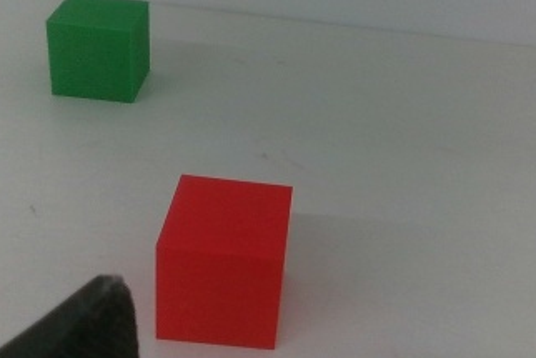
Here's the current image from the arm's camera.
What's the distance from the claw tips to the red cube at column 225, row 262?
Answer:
18.7 centimeters
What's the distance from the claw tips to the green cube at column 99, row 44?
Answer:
39.3 centimeters
